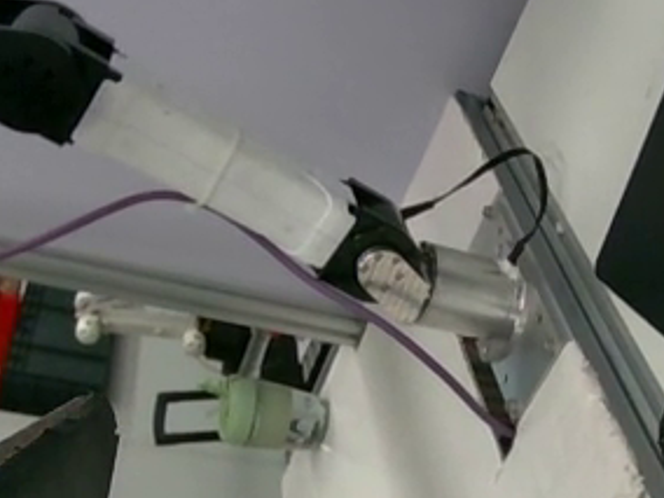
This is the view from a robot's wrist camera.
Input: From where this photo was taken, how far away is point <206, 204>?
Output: That's 0.626 metres.
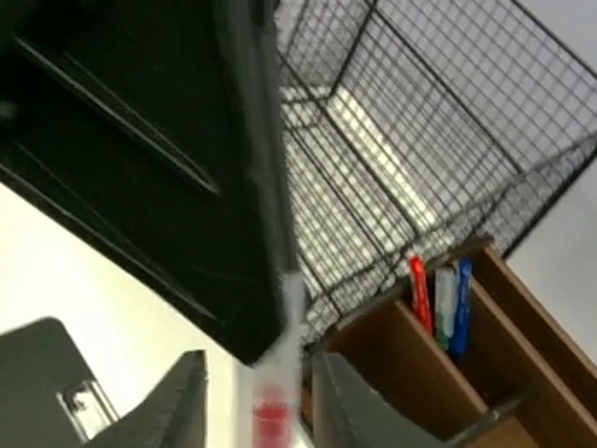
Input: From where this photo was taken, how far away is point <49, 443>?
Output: That's 0.417 metres.
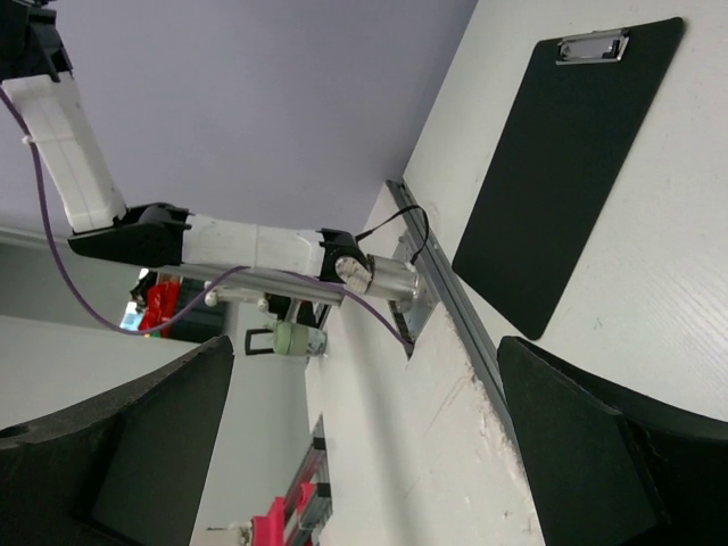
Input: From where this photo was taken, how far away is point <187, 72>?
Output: That's 0.754 metres.
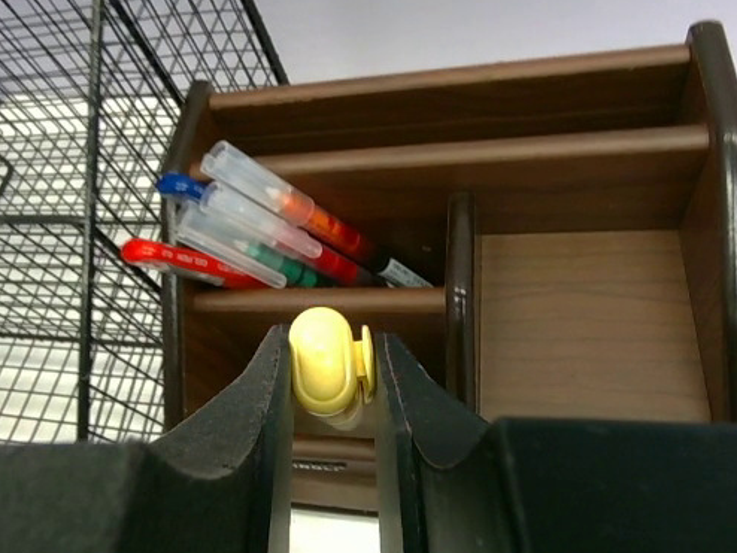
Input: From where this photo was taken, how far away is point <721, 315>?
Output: That's 0.167 metres.
